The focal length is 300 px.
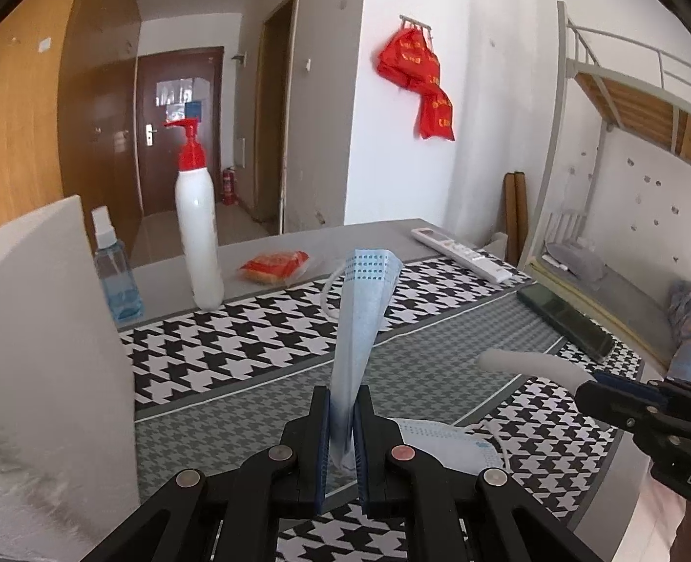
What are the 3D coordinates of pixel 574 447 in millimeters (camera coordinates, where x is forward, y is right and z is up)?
(172, 200, -134)

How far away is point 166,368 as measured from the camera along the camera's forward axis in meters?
0.225

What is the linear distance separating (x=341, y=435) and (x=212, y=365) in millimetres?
171

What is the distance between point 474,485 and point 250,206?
313.6cm

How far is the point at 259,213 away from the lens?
2761 mm

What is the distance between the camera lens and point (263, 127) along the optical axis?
237.3cm

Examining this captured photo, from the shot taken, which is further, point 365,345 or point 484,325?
point 484,325

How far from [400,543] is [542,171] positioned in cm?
294.8

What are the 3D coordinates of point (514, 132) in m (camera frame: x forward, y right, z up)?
(1.795, 1.247, 1.146)

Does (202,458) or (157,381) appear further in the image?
(157,381)

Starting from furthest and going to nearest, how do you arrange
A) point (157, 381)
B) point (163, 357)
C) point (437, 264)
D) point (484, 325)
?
point (437, 264)
point (484, 325)
point (163, 357)
point (157, 381)

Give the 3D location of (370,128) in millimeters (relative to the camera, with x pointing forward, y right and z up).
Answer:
(1289, 120, 722)

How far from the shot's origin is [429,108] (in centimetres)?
130.5

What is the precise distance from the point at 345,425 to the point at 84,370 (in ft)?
0.475

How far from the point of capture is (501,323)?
1.073 feet

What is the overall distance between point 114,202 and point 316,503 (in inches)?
94.93

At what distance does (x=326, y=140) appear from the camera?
1.448m

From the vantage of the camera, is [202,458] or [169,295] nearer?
[202,458]

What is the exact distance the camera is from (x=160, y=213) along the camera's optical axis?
3120 millimetres

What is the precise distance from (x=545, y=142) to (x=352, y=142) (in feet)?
6.619

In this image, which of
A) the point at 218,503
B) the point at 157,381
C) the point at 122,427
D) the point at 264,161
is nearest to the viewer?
the point at 218,503

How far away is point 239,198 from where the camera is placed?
10.769 feet

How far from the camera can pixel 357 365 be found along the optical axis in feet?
0.354
